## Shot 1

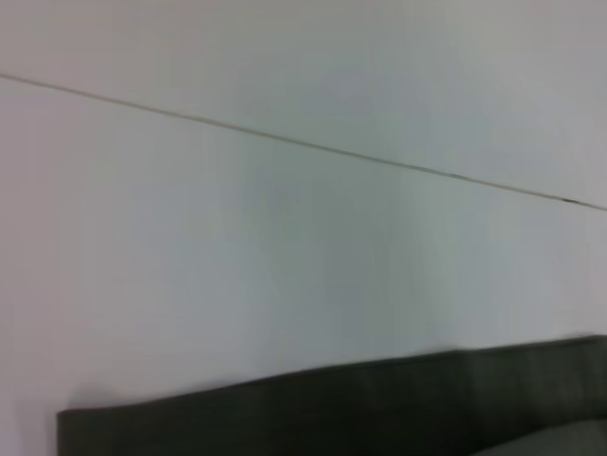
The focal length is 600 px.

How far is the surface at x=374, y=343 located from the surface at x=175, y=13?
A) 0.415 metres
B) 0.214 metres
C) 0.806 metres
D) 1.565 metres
B) 0.214 metres
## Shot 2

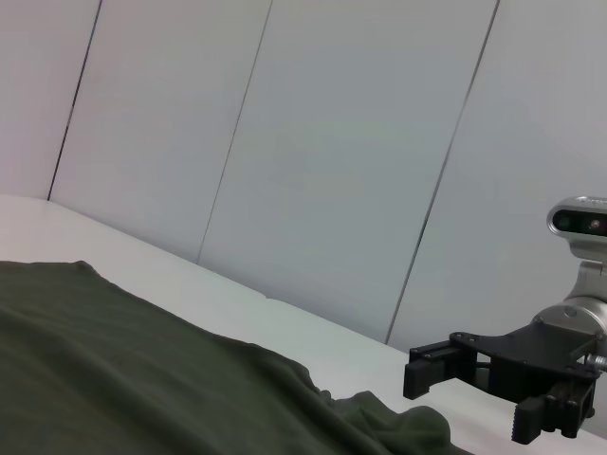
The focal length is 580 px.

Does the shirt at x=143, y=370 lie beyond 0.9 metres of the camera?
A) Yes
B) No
B) No
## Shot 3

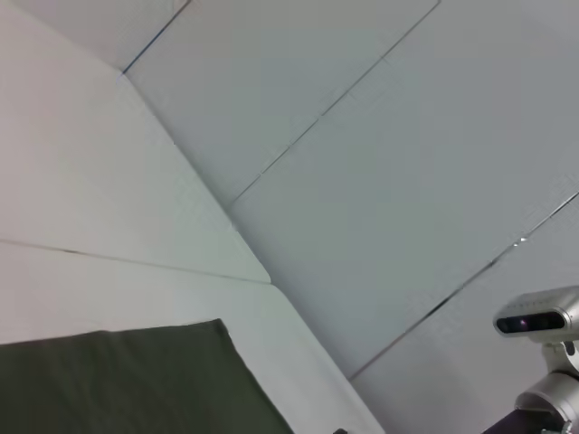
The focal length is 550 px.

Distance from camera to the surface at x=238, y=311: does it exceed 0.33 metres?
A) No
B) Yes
B) Yes
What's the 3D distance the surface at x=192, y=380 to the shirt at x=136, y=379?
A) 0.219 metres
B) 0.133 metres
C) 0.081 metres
C) 0.081 metres
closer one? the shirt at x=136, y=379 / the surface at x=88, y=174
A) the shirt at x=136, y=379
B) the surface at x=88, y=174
A) the shirt at x=136, y=379
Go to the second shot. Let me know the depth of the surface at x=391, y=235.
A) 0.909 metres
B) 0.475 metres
A) 0.909 metres
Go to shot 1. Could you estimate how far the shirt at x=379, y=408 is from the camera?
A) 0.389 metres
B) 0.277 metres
B) 0.277 metres
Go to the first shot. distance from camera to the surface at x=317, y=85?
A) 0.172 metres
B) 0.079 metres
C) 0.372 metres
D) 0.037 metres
C) 0.372 metres
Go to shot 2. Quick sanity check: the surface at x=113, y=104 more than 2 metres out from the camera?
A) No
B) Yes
A) No
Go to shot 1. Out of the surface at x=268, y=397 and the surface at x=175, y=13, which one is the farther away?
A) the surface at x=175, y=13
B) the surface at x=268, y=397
A) the surface at x=175, y=13
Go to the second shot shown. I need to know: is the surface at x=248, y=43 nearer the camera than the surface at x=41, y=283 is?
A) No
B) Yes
A) No
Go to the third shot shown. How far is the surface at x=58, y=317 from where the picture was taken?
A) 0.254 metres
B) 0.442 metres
B) 0.442 metres
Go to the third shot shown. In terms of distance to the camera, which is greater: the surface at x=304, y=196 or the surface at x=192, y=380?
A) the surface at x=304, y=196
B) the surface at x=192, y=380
A) the surface at x=304, y=196
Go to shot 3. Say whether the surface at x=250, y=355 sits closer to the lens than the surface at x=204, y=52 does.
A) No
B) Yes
B) Yes
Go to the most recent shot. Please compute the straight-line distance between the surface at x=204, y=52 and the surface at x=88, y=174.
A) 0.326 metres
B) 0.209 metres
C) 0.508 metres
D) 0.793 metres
C) 0.508 metres
